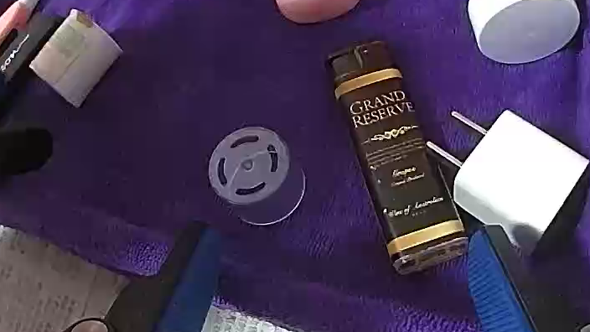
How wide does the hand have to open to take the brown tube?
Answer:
2.0 centimetres
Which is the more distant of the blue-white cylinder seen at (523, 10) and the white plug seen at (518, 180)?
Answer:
The blue-white cylinder
